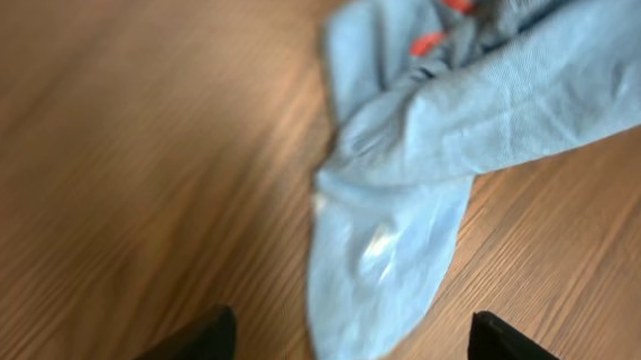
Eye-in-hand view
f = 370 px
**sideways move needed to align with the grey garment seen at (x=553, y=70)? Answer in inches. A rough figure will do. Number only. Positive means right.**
4

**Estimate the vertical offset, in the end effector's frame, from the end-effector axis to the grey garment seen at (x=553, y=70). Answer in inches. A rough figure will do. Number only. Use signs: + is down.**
-2

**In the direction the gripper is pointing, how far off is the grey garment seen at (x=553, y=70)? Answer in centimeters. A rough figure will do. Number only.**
12

